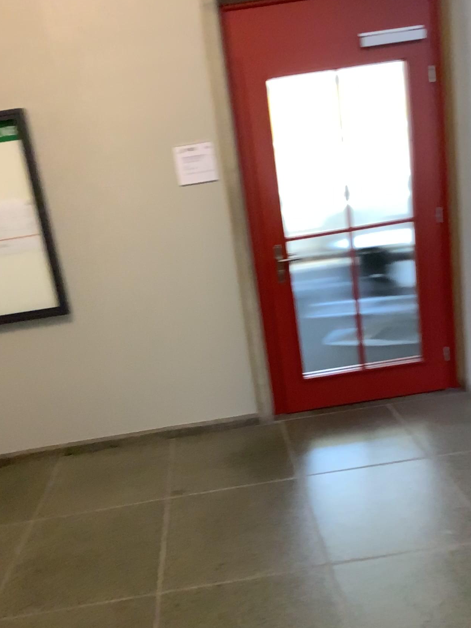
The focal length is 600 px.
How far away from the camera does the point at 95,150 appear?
3.29 metres

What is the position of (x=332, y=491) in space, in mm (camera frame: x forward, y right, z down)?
(2848, 464, 853)

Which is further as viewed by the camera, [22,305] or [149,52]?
[22,305]

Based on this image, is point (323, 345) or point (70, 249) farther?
point (323, 345)

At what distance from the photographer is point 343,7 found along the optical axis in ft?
10.6

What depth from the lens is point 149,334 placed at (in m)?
3.54

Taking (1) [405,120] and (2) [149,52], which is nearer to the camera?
(2) [149,52]

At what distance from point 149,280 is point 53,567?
1601 millimetres

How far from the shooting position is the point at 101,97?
3220 millimetres

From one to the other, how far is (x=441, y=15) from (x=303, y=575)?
2.95m

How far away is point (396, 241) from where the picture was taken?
356 cm

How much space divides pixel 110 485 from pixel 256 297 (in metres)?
1.35

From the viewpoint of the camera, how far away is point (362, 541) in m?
2.45

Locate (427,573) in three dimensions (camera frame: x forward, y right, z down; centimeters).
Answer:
(222, 72, 97)

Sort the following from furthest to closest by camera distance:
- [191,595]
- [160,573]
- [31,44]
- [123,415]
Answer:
[123,415], [31,44], [160,573], [191,595]

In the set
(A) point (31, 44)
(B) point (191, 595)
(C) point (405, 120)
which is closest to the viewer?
(B) point (191, 595)

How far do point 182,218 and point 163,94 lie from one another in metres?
0.67

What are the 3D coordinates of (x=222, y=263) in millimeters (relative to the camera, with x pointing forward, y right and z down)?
(3475, -77, -293)

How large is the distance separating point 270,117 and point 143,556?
2.35 m

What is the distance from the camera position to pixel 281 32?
325 cm

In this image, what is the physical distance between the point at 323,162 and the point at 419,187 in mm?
581

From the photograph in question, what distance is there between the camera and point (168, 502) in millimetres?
2952

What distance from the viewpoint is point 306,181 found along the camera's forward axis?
11.3 feet
